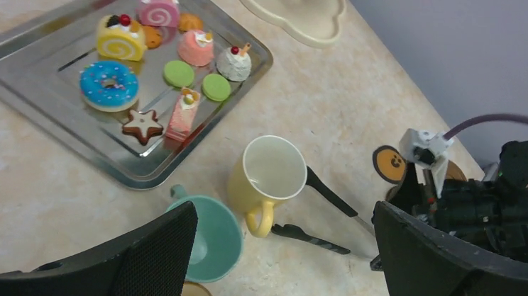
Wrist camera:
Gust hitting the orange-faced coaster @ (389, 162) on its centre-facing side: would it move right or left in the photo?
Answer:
Right
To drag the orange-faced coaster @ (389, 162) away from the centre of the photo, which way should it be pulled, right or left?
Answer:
Right
